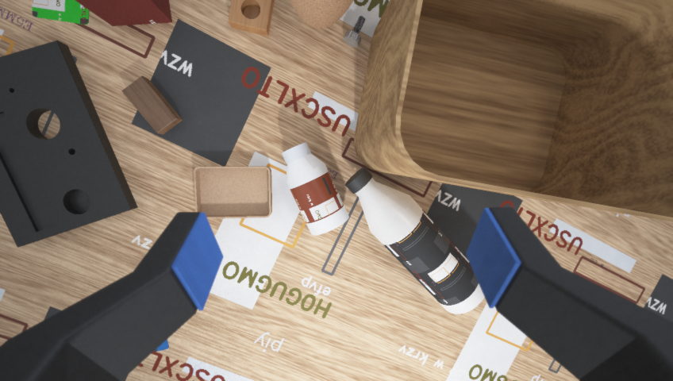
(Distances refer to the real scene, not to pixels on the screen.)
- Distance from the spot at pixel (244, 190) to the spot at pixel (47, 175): 202 mm
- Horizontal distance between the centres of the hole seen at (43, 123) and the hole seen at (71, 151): 38 mm
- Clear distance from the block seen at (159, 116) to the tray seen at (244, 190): 53 mm
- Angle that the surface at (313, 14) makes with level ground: 83°
